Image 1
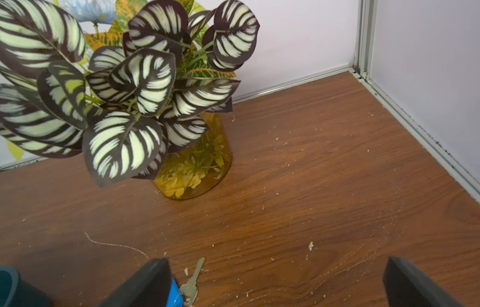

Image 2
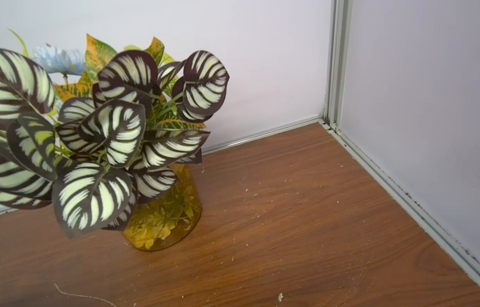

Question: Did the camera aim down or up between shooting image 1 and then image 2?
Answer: Up.

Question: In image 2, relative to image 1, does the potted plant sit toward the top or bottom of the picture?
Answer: Bottom.

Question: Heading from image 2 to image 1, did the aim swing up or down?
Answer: Down.

